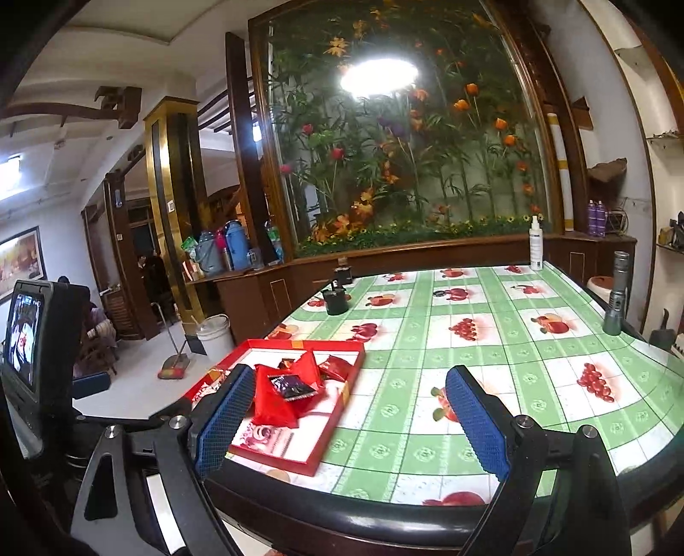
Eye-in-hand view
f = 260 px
Out of pixel (465, 361) and pixel (259, 291), the one further from the camera is pixel (259, 291).
Pixel (264, 186) and pixel (208, 407) differ in depth, and the closer of them is pixel (208, 407).
The straight-line distance between pixel (378, 252) and pixel (208, 407) is 1.52 m.
Along the camera's viewing axis, pixel (378, 252) is 1.55 m out.
Relative to the camera, pixel (249, 107) sits at a depth of 1.56 m.
In camera coordinates, pixel (522, 255) has a depth of 1.30 m.
